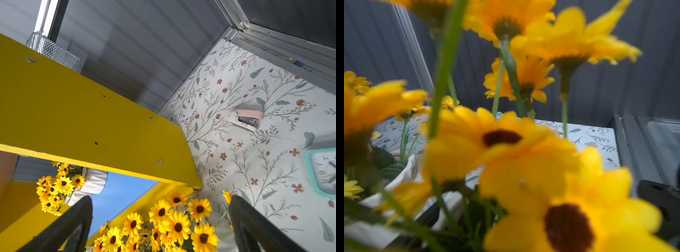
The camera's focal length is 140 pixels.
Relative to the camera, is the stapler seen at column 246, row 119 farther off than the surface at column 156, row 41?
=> No.
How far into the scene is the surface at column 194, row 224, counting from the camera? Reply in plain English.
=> The scene depth at the surface at column 194, row 224 is 23.1 centimeters.
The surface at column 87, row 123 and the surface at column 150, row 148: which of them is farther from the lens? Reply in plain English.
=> Of the surface at column 87, row 123 and the surface at column 150, row 148, the one farther from the camera is the surface at column 150, row 148.
